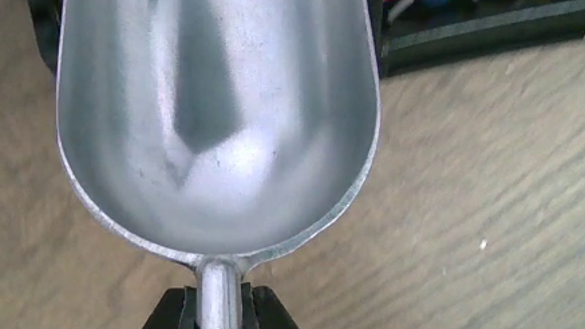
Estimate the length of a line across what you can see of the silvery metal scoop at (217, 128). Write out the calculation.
Physical size ≈ 6.3 cm
Opposite edges: (58, 128), (378, 128)
Apparent size = 378 - 58 = 320 px
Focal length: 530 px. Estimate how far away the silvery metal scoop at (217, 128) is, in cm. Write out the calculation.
Depth = focal length * physical size / apparent size = 530 * 6.3 / 320 = 10.4 cm
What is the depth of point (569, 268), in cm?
27.5
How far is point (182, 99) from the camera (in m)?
0.110
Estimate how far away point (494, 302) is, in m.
0.281
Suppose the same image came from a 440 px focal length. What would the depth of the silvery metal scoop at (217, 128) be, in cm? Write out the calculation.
Depth = focal length * physical size / apparent size = 440 * 6.3 / 320 = 8.7 cm
